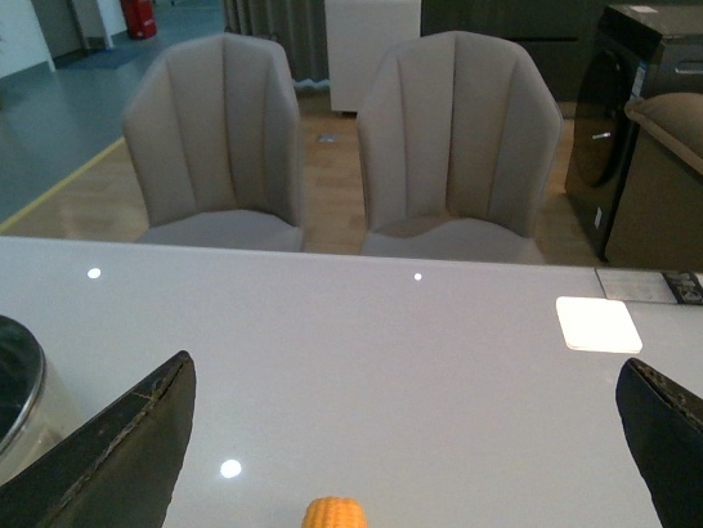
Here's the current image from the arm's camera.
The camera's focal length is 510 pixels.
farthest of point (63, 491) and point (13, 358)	point (13, 358)
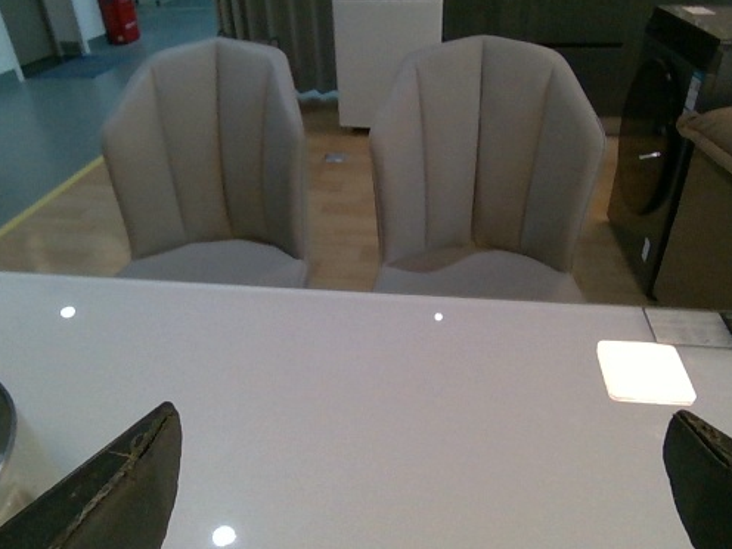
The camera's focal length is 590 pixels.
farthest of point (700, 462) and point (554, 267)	point (554, 267)
